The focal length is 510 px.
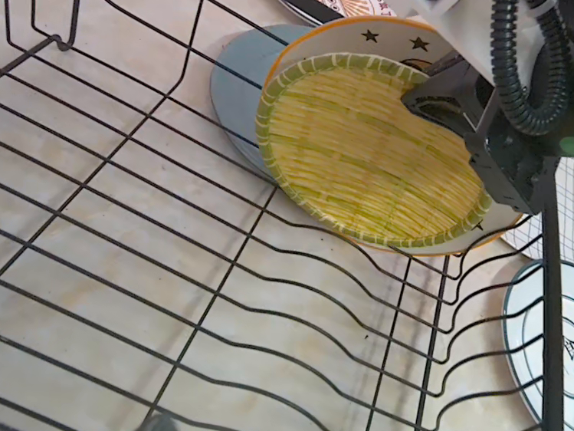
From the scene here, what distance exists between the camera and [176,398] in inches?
14.86

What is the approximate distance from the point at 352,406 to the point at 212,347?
10.9 cm

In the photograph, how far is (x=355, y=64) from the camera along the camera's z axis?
0.327 m

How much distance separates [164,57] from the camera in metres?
0.534

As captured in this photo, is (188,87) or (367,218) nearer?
(367,218)

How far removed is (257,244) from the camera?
45.1cm

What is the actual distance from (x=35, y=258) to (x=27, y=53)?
179 mm

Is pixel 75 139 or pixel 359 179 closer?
pixel 359 179

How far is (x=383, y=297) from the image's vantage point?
0.454 metres

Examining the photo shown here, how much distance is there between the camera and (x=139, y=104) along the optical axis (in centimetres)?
49.4

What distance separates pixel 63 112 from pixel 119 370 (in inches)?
8.06

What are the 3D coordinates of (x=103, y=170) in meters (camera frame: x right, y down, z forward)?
(-0.133, -0.036, 0.449)

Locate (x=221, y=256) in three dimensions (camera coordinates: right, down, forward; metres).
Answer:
(-0.045, 0.028, 0.435)

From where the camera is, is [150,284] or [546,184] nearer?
[546,184]

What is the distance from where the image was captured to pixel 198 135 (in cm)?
49.4

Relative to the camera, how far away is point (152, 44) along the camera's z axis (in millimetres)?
541

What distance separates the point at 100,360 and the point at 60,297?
4.8 cm

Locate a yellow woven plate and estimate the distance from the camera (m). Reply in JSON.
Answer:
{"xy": [369, 154], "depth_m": 0.377}
